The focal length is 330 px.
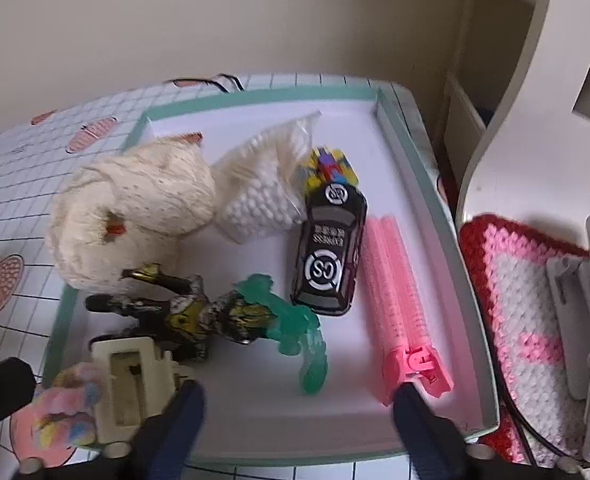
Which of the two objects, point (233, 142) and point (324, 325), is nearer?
point (324, 325)

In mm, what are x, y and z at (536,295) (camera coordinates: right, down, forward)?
(182, 33, 195)

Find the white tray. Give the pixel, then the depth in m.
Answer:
(423, 177), 0.210 m

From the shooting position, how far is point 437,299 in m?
0.181

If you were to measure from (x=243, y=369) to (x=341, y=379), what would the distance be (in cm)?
5.1

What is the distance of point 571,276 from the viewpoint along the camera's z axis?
19.2 cm

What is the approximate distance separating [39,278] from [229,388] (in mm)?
188

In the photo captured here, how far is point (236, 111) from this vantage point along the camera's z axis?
0.980 feet

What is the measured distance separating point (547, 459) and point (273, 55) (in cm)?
54.1

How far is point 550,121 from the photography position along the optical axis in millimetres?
155

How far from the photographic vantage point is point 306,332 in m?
0.147

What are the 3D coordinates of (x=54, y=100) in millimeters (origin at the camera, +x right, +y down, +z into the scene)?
(-455, -296, 469)

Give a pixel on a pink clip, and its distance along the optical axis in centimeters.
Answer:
(396, 284), 16.1 centimeters

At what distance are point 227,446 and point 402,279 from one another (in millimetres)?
122

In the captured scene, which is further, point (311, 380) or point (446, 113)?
point (446, 113)

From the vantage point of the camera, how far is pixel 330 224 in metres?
0.162

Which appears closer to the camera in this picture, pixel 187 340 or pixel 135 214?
pixel 187 340

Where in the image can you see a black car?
[332, 257]

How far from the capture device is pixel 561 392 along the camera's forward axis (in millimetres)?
150

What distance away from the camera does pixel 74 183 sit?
0.167 meters
